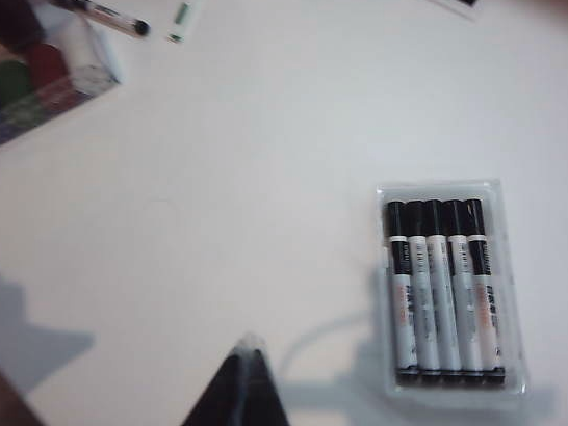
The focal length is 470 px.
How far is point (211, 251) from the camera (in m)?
0.438
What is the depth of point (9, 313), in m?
0.448
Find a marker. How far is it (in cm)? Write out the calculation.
Position in the image: (401, 267)
Endpoints: (395, 201), (407, 381)
Size in pixels = √((407 - 395)² + (381 - 201)²) = 180 px
Physical size ≈ 14.4 cm
Distance = focal length × physical size / size in pixels = 470 × 14.4 / 180 = 37.6 cm
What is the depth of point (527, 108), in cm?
43.9
